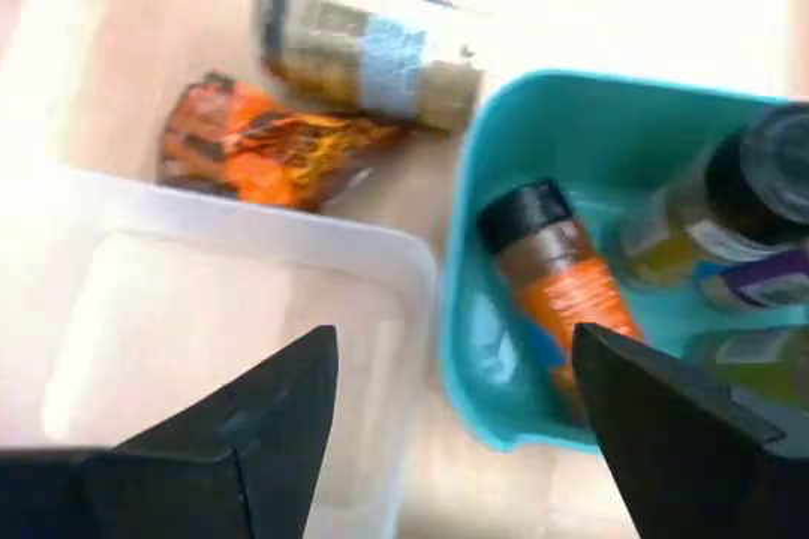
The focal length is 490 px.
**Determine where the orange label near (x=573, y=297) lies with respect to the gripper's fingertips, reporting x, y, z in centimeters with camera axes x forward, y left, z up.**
(10.2, -6.3, 0.6)

